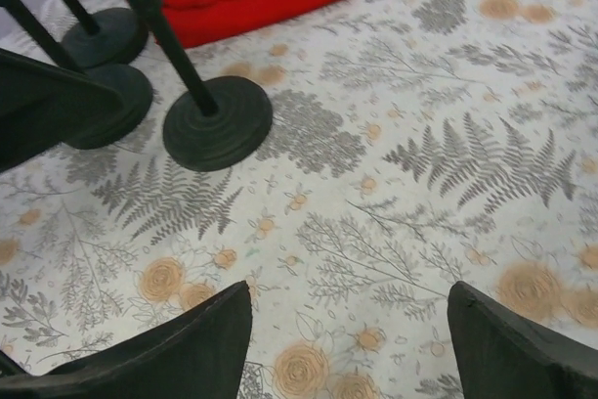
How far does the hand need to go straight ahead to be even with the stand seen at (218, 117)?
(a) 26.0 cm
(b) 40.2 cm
(a)
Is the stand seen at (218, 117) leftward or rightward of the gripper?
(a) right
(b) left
(b)
